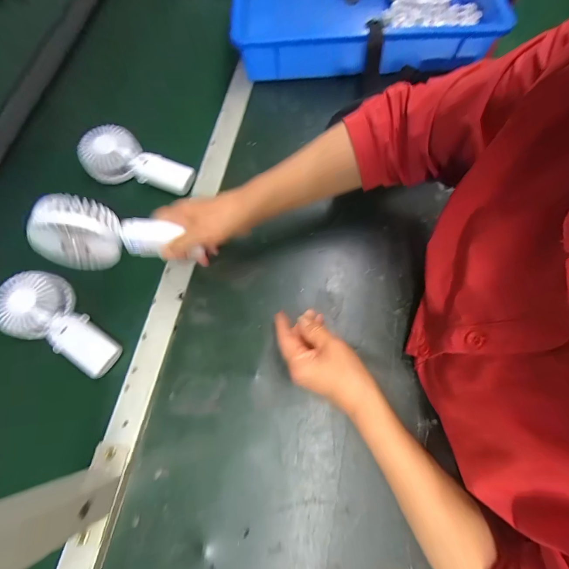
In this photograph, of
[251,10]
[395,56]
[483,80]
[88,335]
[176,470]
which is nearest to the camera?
[483,80]

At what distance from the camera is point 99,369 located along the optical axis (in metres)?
0.399

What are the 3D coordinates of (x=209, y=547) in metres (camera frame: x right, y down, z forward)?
(-0.082, 0.288, 0.335)

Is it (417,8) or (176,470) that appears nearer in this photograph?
(176,470)

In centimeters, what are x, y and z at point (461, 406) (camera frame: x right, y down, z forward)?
(14.8, 10.2, 25.7)

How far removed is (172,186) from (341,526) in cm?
52.5

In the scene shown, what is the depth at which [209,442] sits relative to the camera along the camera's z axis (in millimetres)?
367

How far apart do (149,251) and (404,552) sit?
17.35 inches

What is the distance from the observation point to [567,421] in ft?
0.576

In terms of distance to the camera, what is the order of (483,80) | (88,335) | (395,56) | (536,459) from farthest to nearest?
(395,56), (88,335), (483,80), (536,459)

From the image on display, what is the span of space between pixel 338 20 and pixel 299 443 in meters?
0.763

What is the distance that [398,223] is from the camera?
0.443 meters

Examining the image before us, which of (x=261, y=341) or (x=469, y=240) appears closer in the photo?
(x=469, y=240)

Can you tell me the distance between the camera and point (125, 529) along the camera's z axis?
0.349m

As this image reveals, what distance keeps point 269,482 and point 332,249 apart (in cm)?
30.0

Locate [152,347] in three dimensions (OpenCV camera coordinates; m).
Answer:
(-0.177, 0.084, 0.410)

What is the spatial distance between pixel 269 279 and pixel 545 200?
0.306 m

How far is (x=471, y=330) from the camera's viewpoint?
26.5cm

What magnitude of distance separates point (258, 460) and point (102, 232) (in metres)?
0.315

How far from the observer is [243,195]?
0.348 meters

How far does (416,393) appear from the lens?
37.5 centimetres

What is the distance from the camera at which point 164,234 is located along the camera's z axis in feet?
1.198

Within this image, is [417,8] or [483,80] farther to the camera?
[417,8]
